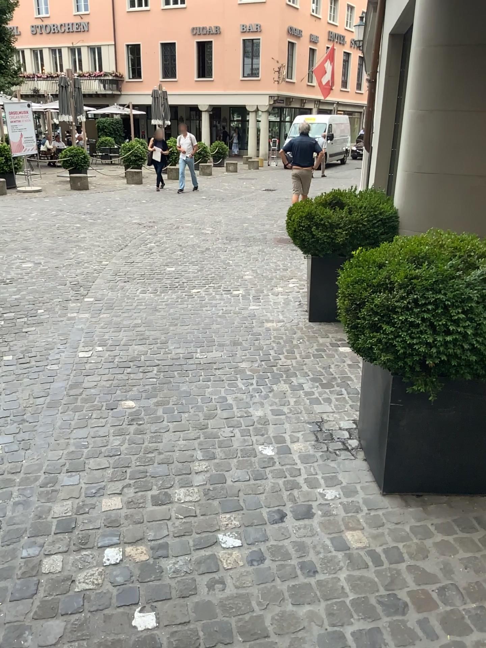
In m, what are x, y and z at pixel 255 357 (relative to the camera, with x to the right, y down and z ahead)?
(0.10, 0.30, 4.00)

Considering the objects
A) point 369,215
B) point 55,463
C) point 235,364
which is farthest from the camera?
point 369,215

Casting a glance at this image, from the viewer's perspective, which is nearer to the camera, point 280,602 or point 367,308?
point 280,602

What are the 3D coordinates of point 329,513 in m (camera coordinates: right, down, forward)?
(0.37, 0.85, 2.31)

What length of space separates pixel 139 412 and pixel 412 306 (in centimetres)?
178

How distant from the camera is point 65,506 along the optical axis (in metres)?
2.37

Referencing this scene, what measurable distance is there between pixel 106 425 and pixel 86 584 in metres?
1.17

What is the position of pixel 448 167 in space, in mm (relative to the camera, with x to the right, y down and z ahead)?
(1585, -1152, 4137)

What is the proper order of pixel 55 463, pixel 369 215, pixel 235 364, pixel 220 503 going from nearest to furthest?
1. pixel 220 503
2. pixel 55 463
3. pixel 235 364
4. pixel 369 215

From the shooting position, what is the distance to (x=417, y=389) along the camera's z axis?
2.19m

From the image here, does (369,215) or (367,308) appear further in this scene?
(369,215)

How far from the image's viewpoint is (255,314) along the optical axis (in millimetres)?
4973

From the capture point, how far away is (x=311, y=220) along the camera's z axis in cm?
456

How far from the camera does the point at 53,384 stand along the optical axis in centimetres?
356

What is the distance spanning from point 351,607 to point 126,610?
773mm

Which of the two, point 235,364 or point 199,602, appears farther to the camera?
point 235,364

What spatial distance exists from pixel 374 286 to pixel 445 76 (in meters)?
2.57

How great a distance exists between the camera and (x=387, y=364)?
2.24m

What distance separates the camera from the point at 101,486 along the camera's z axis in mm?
2508

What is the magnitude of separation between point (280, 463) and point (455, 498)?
2.67 ft

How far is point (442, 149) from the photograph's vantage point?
4109mm

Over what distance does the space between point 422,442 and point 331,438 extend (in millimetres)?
655

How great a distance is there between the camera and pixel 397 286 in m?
2.17
